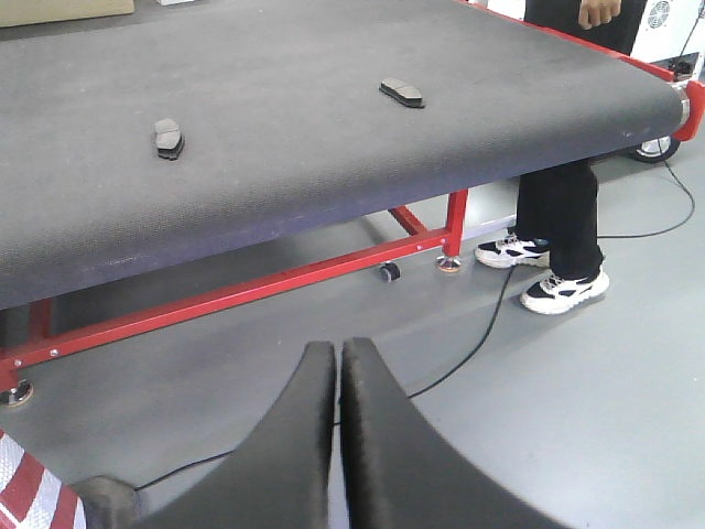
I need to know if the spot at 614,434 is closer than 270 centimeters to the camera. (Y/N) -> Y
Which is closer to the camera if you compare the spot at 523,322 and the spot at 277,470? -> spot at 277,470
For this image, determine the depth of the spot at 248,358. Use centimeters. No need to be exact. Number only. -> 153
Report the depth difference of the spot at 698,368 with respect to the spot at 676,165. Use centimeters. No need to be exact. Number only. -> -89
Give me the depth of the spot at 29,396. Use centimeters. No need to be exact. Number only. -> 146
